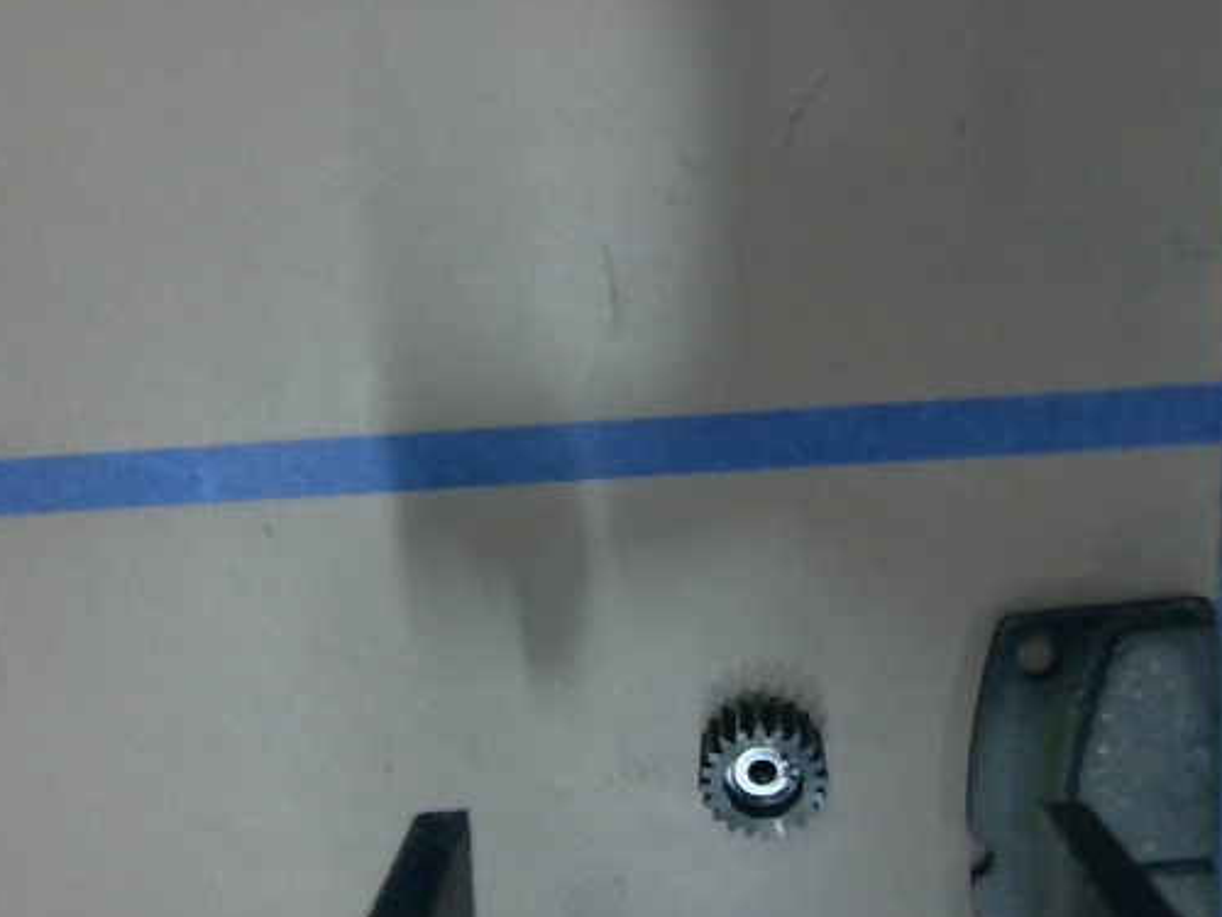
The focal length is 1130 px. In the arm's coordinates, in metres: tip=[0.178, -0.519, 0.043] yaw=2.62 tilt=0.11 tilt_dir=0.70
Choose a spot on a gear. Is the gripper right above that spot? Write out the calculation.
Gear: at (763, 759)
Where the gripper would land: (740, 735)
Offset right in the image ~ 0.005 m
Offset up in the image ~ -0.004 m
Image right, in the arm's axes = (cos(yaw), sin(yaw)) = (cos(2.62), sin(2.62)) = (-0.867, 0.498)
Image up, in the arm's axes = (-sin(yaw), cos(yaw)) = (-0.498, -0.867)
Move = offset right * image right + offset up * image up = 0.005 * (-0.867, 0.498) + (-0.004) * (-0.498, -0.867) = (-0.002, 0.006) m
Goal = tip + move = (0.178, -0.519) + (-0.002, 0.006) = (0.176, -0.513) m
Distance to move = sqrt((-0.002)**2 + 0.006**2) = 0.006 m
Lined up (within 0.02 m)? 0.006 < 0.02, so yes
